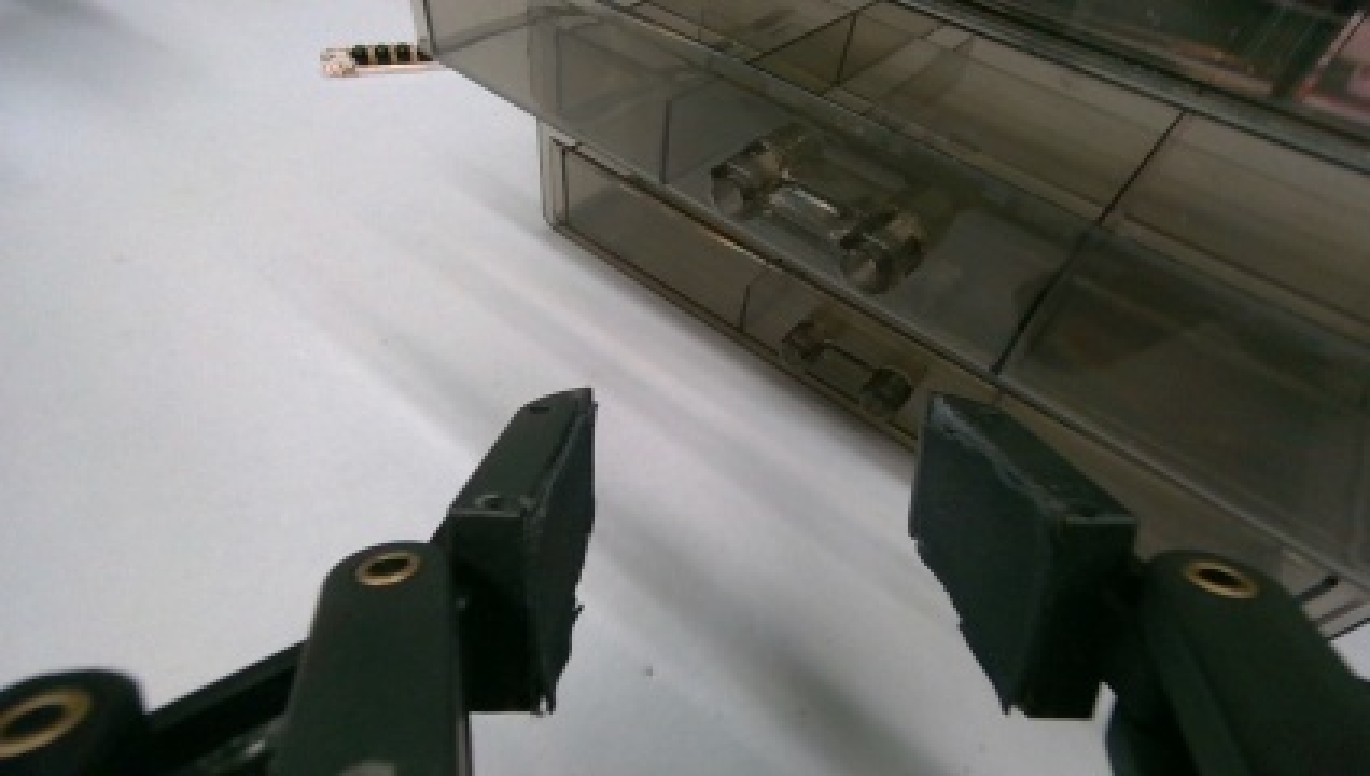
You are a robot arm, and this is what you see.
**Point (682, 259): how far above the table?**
0.018 m

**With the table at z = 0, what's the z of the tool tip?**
0.063 m

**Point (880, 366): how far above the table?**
0.021 m

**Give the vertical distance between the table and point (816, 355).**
0.016 m

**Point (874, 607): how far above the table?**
0.000 m

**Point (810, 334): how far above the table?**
0.019 m

